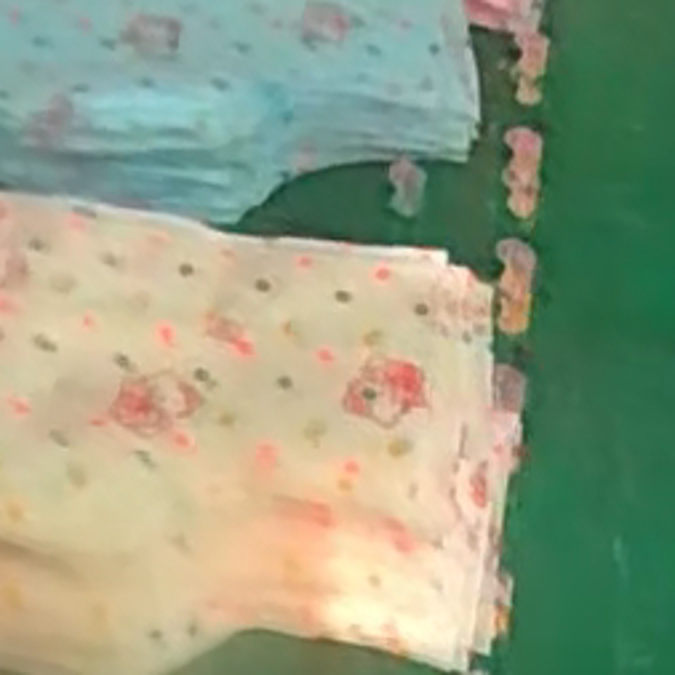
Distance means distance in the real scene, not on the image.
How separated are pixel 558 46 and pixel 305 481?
405mm

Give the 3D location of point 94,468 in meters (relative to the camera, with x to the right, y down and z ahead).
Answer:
(-0.078, 0.042, 0.543)

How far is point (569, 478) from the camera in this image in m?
0.701

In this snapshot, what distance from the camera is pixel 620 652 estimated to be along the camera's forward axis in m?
0.628

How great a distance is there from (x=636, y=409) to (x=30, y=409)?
0.923 feet

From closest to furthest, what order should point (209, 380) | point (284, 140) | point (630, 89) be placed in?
1. point (209, 380)
2. point (284, 140)
3. point (630, 89)

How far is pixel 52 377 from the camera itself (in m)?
0.583

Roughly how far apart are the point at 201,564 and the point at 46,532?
58 mm

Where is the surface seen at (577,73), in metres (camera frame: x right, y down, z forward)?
(0.119, -0.131, 0.886)

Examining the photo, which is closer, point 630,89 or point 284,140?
point 284,140

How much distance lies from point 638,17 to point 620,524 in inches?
13.62

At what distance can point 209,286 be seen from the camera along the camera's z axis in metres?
0.620

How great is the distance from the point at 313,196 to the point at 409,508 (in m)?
0.234

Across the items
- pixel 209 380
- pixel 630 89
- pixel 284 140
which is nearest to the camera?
pixel 209 380

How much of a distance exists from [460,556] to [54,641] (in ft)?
0.469

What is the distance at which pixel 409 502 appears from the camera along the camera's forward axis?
1.870 feet

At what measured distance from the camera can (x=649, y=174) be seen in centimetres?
82.0

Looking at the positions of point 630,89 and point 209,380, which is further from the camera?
point 630,89

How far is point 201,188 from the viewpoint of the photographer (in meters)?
0.724

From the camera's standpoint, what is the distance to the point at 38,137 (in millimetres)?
702

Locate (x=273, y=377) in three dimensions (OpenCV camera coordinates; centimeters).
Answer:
(-2.2, 1.4, 59.1)

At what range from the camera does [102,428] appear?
56.4 centimetres

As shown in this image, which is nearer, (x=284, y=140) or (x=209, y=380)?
(x=209, y=380)
